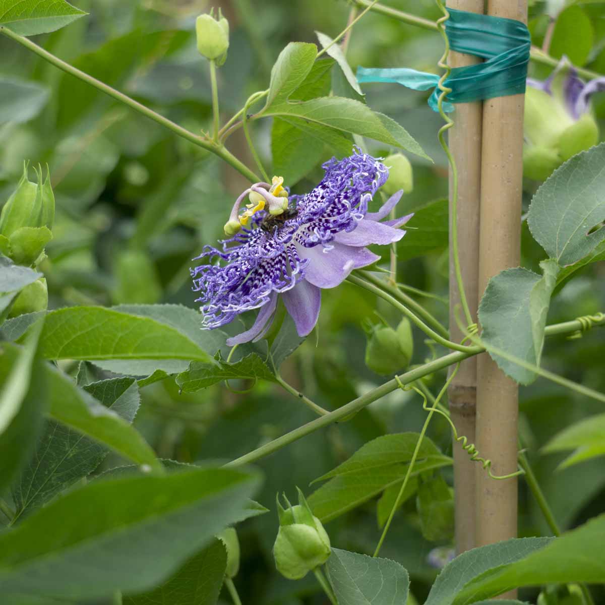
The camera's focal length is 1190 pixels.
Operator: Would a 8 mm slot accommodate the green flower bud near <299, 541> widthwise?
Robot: no
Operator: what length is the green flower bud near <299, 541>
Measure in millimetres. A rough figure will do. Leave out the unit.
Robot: 32
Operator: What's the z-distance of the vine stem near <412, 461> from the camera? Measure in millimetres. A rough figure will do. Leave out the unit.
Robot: 451
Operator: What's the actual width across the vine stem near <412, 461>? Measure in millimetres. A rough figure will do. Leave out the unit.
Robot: 2
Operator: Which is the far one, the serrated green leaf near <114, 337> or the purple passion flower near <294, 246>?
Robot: purple passion flower
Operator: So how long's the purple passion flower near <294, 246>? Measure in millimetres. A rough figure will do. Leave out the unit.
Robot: 84
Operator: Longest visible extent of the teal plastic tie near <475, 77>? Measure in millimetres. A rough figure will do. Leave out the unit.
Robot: 64
